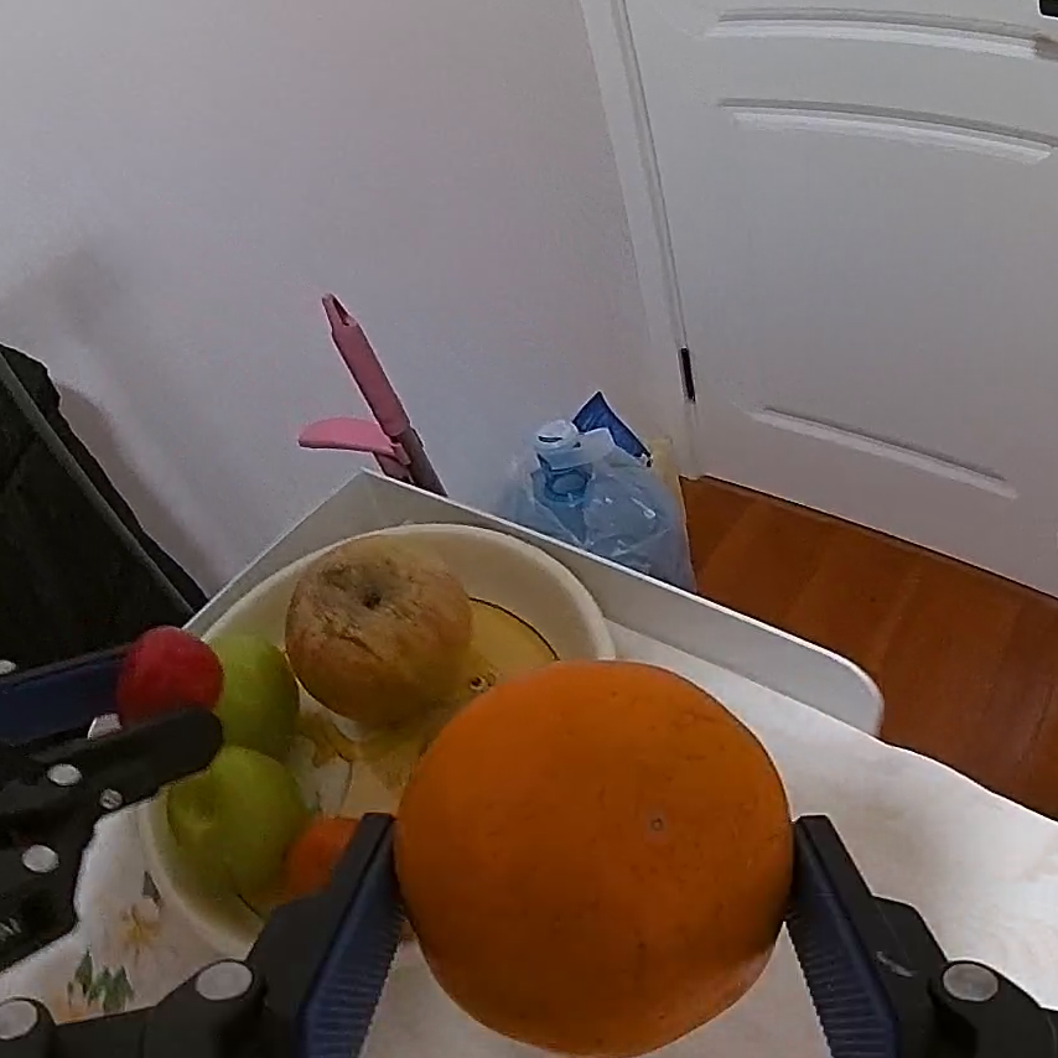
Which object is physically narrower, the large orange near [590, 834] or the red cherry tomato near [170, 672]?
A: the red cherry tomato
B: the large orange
A

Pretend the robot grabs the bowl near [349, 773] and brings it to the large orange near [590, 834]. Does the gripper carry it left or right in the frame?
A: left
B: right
B

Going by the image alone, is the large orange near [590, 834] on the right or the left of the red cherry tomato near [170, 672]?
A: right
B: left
A

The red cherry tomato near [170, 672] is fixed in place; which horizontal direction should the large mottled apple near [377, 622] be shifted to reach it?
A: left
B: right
A

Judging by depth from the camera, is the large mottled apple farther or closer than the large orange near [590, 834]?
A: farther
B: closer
A

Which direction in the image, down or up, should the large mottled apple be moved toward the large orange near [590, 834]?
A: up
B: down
B

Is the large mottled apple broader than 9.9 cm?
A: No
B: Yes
A

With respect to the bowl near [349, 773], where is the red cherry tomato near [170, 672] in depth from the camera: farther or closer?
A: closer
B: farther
A

